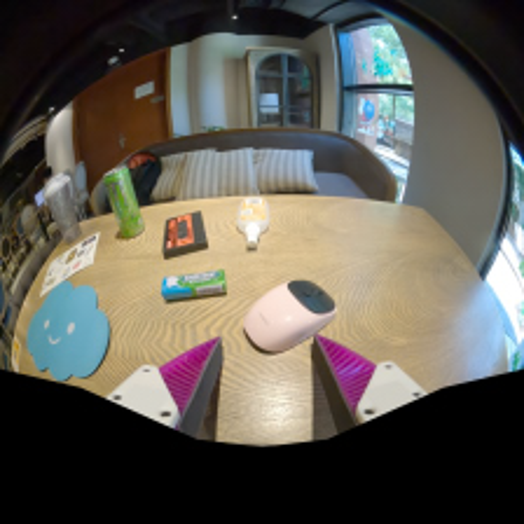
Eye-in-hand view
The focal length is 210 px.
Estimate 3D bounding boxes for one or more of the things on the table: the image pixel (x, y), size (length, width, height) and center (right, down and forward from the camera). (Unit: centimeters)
1. pink hair removal device: [291, 314], [9.8, 5.8, 3.2], [3.1, 5.8, 20.9] cm

